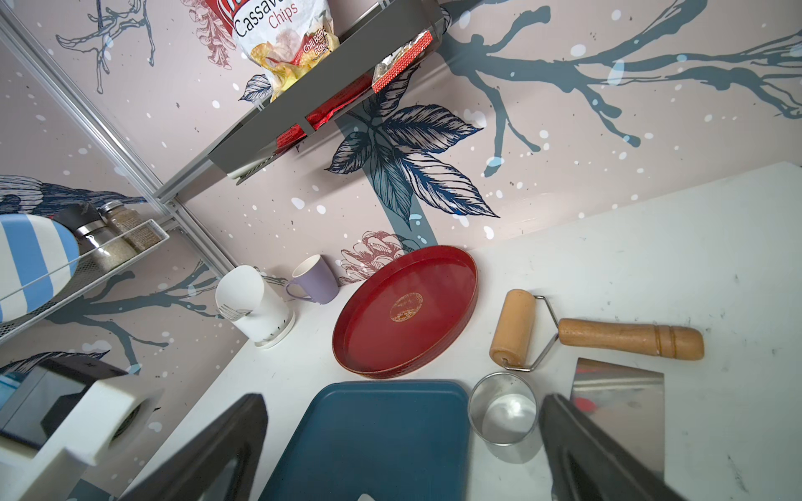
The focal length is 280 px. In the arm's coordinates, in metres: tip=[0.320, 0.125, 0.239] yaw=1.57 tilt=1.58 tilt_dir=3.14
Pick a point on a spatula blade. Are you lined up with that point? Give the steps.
Spatula blade: at (620, 403)
Where the gripper would land, going straight down: below the picture
Error right in the picture: about 0.118 m
Error up in the picture: about 0.116 m
Picture right, in the arm's axes = (cos(yaw), sin(yaw)) = (cos(1.57), sin(1.57)) = (0.001, 1.000)
Picture up, in the arm's axes = (-sin(yaw), cos(yaw)) = (-1.000, 0.001)
Move = error right * picture right + error up * picture up = 0.118 * (0.001, 1.000) + 0.116 * (-1.000, 0.001) = (-0.116, 0.118) m
Target = tip + move = (0.320, 0.125) + (-0.116, 0.118) = (0.204, 0.243) m
Distance to move = sqrt((-0.116)^2 + 0.118^2) = 0.165 m
Lined up (within 0.02 m)? 0.165 >= 0.02, so no
